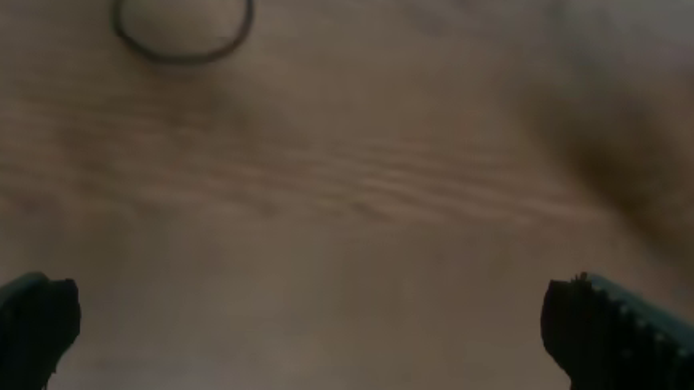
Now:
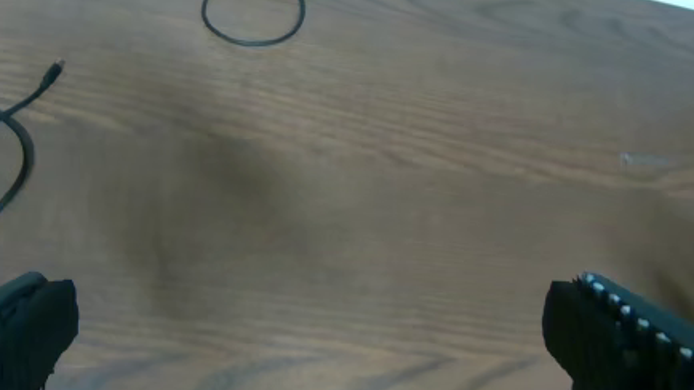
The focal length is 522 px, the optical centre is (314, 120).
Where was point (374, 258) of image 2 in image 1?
[339, 351]
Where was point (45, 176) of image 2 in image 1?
out of view
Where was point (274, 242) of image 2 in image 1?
[214, 347]
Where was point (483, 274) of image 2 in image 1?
[462, 352]
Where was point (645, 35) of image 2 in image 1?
[634, 27]
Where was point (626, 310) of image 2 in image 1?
on the gripper
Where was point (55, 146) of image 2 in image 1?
out of view
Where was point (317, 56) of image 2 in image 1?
[268, 74]
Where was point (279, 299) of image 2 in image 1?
out of view
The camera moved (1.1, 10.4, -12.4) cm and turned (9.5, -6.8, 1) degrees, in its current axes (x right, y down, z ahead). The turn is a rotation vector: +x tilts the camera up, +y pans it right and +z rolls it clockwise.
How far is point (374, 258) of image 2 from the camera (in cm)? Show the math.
In image 1: (339, 351)
Lens distortion: small
Without the rotation = (339, 351) rotated by (-9.5, 6.8, -1) degrees = (413, 467)
Disparity in y = 467 - 258 = 209 px
Pixels from centre = 467 - 120 = 347 px
Depth = (focal length * move down - pixels from centre * move ahead) / disparity = (522 * 10.4 - 347 * (-12.4)) / 209 = (5428.8 - (-4302.8)) / 209 = 9731.6 / 209 = 46.6 cm
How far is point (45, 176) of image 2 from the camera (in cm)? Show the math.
In image 1: out of view, so can't triangulate
Depth ~ 42.1 cm
